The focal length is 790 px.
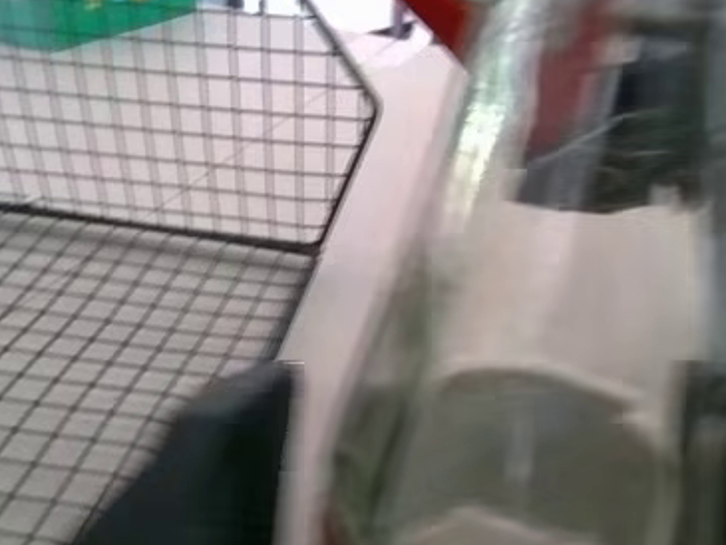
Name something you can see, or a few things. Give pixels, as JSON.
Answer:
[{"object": "bottle", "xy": [551, 450]}]

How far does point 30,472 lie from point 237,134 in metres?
0.256

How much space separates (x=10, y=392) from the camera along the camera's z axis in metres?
0.260

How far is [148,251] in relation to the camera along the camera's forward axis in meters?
0.346

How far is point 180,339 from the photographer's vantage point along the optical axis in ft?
0.951

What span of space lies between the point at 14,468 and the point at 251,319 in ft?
0.332

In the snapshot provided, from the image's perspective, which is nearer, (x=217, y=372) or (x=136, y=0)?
(x=217, y=372)

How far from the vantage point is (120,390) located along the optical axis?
0.262 meters

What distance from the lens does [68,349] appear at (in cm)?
28.2

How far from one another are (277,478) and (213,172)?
0.333 metres

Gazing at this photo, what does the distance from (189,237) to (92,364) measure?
0.098m

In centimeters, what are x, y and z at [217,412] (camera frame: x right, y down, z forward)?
(-1.5, 1.4, 8.0)

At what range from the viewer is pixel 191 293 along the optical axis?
1.044 ft

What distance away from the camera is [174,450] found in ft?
0.248

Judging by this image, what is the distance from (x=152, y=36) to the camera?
628 mm

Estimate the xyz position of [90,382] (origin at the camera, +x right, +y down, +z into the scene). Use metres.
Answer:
(-0.090, 0.037, 0.265)
